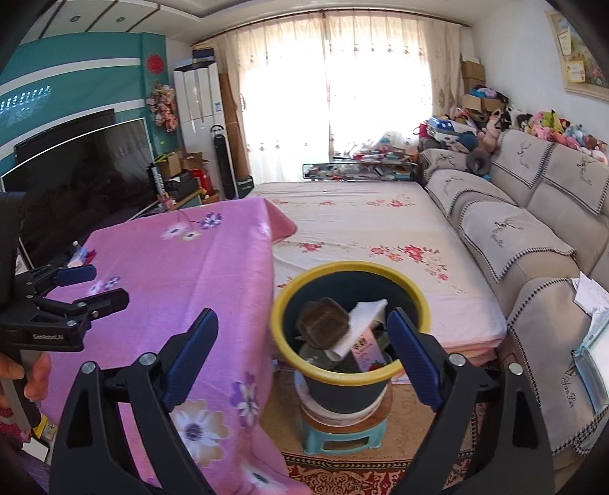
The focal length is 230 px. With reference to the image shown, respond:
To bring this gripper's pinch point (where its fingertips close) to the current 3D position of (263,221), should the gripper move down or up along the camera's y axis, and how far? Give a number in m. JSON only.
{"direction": "up", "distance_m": 0.094}

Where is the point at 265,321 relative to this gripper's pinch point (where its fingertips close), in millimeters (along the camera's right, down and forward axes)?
(-52, 63, 181)

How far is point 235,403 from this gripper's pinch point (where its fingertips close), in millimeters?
137

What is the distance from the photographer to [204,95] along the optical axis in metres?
2.032

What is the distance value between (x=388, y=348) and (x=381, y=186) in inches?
79.77

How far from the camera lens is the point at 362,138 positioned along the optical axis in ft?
8.227

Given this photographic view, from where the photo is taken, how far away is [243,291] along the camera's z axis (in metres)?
0.314

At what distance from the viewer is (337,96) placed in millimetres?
2272

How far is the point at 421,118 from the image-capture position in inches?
85.67

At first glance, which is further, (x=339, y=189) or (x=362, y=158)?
(x=362, y=158)

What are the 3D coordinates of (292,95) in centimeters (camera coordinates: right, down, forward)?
(-10.6, -180.9, 233.9)

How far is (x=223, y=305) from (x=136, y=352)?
5.57 inches

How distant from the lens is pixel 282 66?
2.133 meters

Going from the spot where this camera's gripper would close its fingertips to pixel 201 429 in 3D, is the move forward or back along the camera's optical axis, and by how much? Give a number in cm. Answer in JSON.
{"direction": "forward", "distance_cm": 2.4}

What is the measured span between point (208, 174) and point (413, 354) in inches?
104.06

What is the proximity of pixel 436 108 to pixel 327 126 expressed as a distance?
1.371 metres

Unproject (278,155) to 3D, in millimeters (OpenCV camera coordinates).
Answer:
(-287, -1171, 2754)

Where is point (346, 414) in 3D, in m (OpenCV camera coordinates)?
(0.091, 0.339, 0.387)

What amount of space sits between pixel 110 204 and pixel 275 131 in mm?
2035

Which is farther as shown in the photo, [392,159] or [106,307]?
[392,159]

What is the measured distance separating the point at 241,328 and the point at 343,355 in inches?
5.72

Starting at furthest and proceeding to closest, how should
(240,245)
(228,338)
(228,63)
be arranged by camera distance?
(228,63) > (240,245) > (228,338)

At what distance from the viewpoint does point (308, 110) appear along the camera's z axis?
7.971 ft

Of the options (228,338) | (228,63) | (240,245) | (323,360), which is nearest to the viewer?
(228,338)

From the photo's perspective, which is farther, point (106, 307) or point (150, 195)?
point (150, 195)

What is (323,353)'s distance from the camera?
0.332 metres

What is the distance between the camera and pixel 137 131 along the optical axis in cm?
149.3
